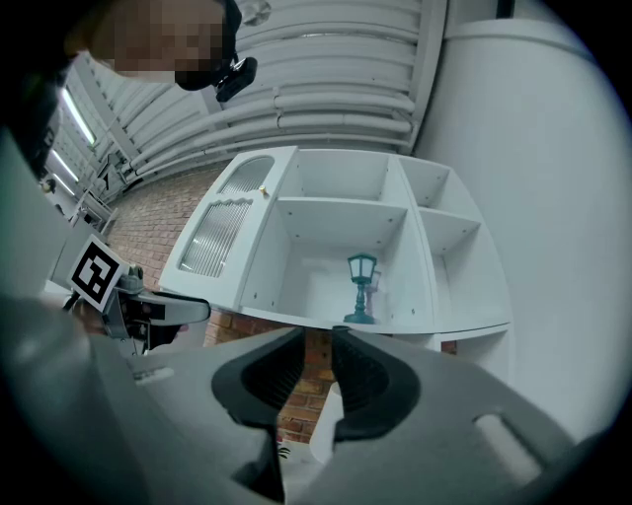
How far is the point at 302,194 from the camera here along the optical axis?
0.72 metres

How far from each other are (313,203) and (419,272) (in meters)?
0.33

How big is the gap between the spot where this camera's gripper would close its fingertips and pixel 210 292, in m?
0.29

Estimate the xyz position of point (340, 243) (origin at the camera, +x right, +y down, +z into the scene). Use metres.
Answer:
(0.086, -0.035, 0.585)

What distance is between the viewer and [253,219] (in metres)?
0.37

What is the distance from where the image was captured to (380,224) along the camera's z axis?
458mm

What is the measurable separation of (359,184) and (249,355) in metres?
0.76

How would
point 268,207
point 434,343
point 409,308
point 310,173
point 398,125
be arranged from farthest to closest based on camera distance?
point 398,125, point 310,173, point 268,207, point 409,308, point 434,343

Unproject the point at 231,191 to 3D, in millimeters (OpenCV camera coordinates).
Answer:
(-303, -210, 457)

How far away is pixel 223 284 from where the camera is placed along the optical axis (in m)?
0.29

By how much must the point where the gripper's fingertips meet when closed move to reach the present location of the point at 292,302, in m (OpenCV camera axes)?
(-0.085, 0.128, 0.408)

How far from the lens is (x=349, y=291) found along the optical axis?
1.703ft

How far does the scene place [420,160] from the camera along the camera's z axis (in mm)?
511

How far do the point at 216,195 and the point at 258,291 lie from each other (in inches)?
14.55

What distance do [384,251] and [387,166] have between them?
37.1cm

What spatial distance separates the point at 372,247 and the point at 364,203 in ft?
0.77

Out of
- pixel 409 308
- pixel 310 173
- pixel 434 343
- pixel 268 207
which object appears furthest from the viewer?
pixel 310 173

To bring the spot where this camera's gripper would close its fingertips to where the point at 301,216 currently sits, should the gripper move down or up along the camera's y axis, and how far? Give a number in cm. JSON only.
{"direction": "up", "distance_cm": 16.9}

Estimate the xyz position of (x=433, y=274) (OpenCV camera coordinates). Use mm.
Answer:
(258, 51, 287)

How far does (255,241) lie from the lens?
339mm

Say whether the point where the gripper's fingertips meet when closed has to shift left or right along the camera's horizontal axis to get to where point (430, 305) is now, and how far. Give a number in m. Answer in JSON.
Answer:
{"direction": "right", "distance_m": 0.239}

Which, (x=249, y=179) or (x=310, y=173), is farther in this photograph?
(x=310, y=173)

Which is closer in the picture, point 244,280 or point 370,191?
point 244,280

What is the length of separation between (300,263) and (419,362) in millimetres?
545

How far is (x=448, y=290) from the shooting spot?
1.598 ft

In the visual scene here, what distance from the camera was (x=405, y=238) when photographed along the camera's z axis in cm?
39.2

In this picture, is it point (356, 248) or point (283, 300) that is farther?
point (356, 248)
